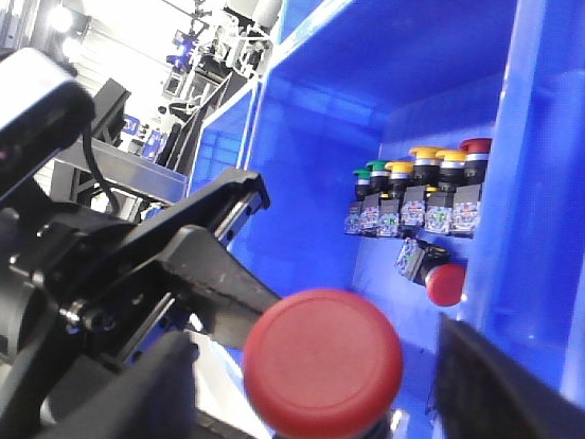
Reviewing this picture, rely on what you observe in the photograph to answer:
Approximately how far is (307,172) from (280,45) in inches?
5.64

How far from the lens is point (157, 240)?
7.79 inches

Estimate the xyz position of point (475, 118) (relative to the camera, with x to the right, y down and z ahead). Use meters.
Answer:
(0.166, -0.092, 0.474)

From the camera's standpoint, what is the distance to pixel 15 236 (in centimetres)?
19.3

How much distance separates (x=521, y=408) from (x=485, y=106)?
429 millimetres

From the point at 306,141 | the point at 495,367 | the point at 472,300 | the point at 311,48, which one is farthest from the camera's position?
the point at 306,141

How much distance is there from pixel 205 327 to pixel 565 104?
6.36 inches

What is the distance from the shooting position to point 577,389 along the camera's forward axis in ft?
0.479

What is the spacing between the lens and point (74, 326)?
17.3 cm

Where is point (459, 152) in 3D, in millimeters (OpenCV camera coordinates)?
(142, -57, 441)

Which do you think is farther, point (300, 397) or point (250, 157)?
point (250, 157)

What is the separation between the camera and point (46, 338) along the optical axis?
0.556 feet

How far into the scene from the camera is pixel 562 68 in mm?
198

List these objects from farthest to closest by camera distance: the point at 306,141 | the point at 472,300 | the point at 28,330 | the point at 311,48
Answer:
the point at 306,141 > the point at 311,48 > the point at 472,300 > the point at 28,330

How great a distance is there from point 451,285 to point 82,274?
0.327 meters

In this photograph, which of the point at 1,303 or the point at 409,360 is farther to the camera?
the point at 409,360

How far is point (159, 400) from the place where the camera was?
0.093 metres

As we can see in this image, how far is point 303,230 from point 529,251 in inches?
16.67

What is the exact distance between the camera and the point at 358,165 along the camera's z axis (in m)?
0.629

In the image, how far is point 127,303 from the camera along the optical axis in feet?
0.612

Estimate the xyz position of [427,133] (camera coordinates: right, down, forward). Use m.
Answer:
(0.141, -0.090, 0.543)

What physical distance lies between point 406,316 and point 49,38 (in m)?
0.817

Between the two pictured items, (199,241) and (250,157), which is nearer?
(199,241)
